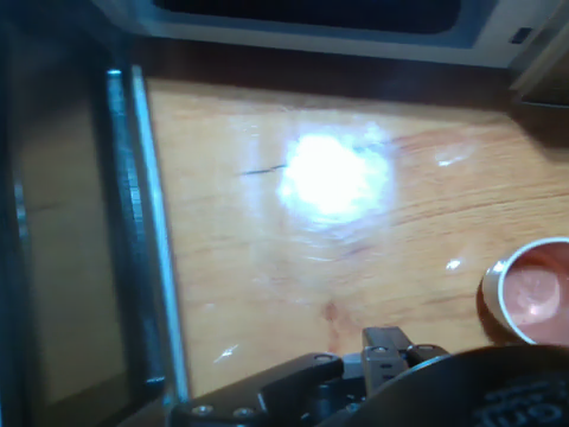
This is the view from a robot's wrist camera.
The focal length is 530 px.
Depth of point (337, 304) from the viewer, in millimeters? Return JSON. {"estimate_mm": 491}
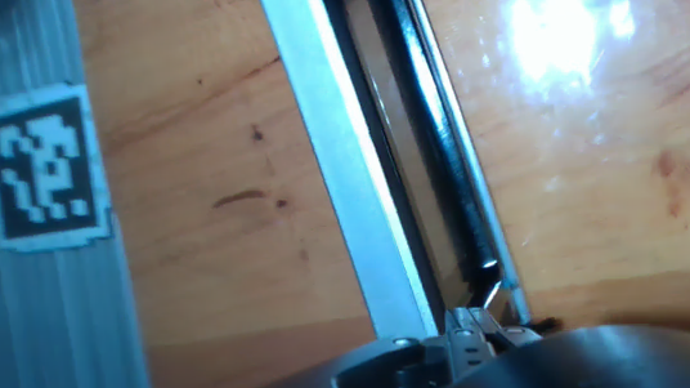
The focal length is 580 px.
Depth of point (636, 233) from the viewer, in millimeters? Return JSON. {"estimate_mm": 466}
